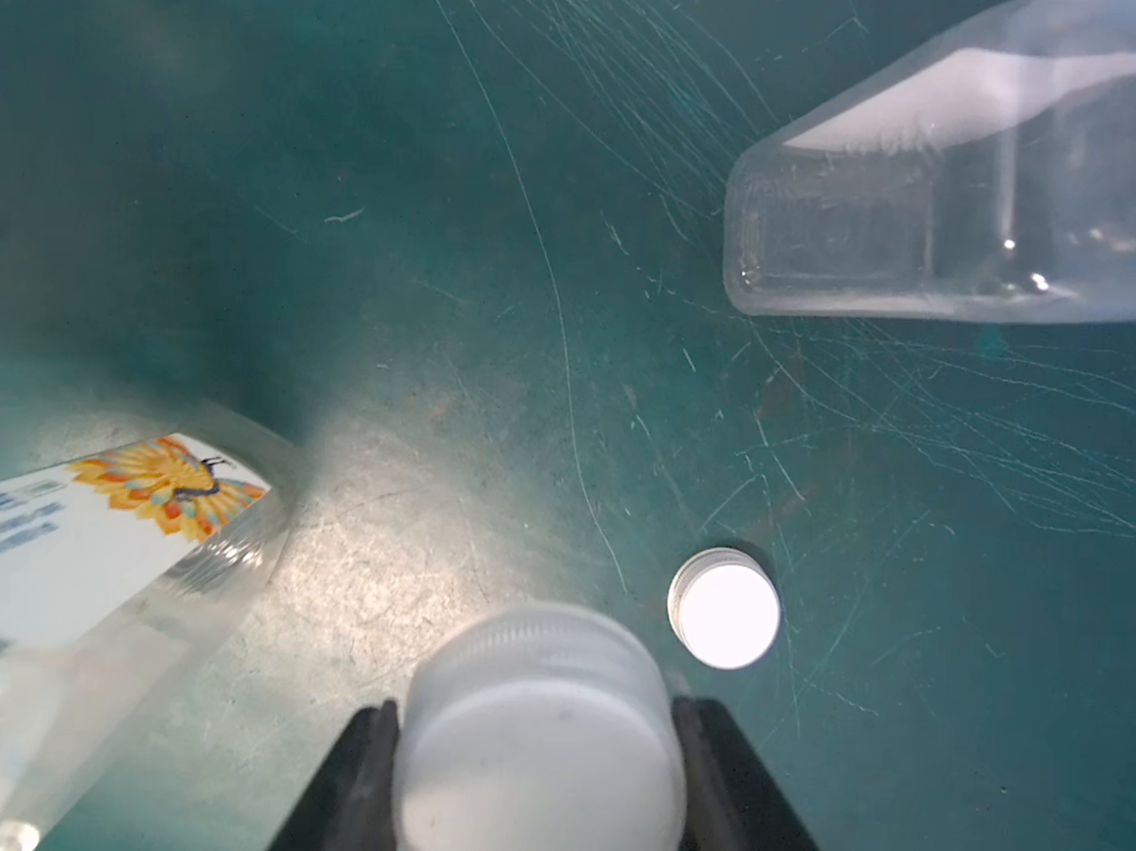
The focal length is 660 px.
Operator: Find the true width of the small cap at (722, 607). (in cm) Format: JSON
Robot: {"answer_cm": 4.5}
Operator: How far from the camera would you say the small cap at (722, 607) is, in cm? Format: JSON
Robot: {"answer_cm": 25.3}
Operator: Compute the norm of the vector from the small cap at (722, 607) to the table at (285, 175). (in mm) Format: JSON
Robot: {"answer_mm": 222}
